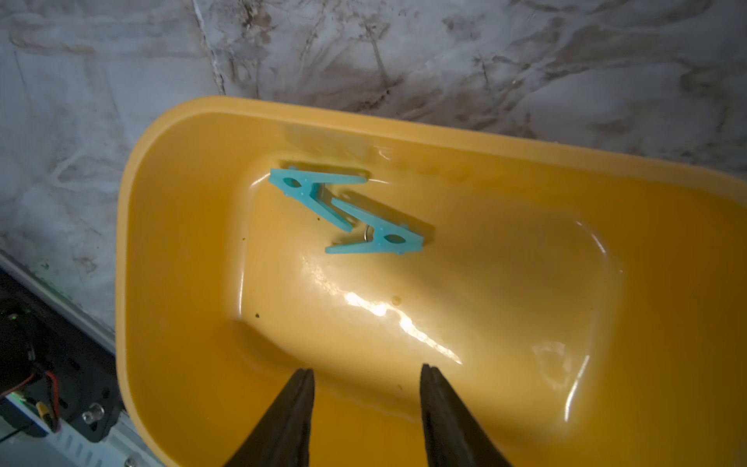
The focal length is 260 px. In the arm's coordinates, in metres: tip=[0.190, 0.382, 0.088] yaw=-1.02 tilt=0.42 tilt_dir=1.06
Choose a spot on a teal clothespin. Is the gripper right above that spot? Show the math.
Teal clothespin: at (398, 240)
Spot straight below the gripper: (393, 308)
Offset right in the picture ≈ 0.004 m
Offset up in the picture ≈ 0.040 m
Picture right, in the arm's axes = (cos(yaw), sin(yaw)) = (cos(-1.02), sin(-1.02)) = (0.523, -0.852)
Picture up, in the arm's axes = (-sin(yaw), cos(yaw)) = (0.852, 0.523)
Move = offset right · picture right + offset up · picture up = 0.004 · (0.523, -0.852) + 0.040 · (0.852, 0.523) = (0.036, 0.018) m
New position = tip + move = (0.190, 0.382) + (0.036, 0.018) = (0.226, 0.400) m
Distance to move = √(0.036² + 0.018²) = 0.040 m
Lined up (within 0.02 m)? 0.040 ≥ 0.02, so no
